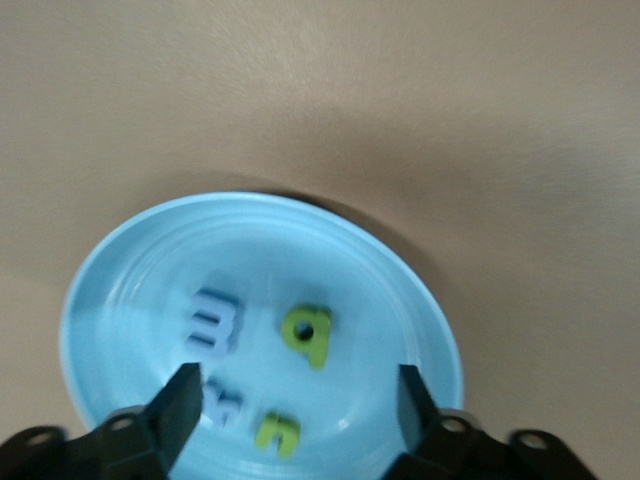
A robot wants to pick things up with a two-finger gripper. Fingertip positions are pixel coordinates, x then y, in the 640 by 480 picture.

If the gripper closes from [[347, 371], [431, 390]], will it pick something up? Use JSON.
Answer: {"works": false, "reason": "misses"}

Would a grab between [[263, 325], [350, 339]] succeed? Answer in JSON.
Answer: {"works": true}

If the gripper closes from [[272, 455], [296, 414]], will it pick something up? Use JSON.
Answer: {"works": true}

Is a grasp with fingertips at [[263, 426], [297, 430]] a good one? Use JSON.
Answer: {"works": false, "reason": "too_narrow"}

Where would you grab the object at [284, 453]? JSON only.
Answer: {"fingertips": [[269, 455], [289, 409]]}

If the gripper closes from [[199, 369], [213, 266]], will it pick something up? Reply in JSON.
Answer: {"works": true}

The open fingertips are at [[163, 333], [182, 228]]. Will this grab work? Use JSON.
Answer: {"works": false, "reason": "misses"}

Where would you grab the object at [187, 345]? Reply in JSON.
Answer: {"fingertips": [[170, 304], [256, 340]]}

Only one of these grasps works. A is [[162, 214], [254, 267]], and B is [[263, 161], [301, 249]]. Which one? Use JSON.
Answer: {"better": "B", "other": "too_narrow"}

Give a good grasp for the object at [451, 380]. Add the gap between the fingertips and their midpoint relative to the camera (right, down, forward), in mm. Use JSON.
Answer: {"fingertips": [[209, 161], [228, 239]], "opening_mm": 37, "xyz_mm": [-48, -20, 178]}

